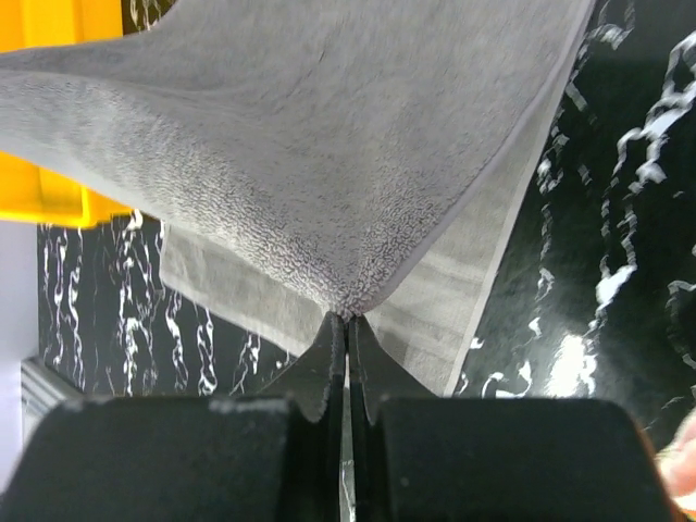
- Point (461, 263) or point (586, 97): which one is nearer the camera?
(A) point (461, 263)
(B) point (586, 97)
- B
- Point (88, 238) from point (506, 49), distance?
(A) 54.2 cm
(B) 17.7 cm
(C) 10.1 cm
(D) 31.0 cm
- A
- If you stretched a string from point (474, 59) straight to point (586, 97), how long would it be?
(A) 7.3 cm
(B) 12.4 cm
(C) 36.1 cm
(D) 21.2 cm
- A
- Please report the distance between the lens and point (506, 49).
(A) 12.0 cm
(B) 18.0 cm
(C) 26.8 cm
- C
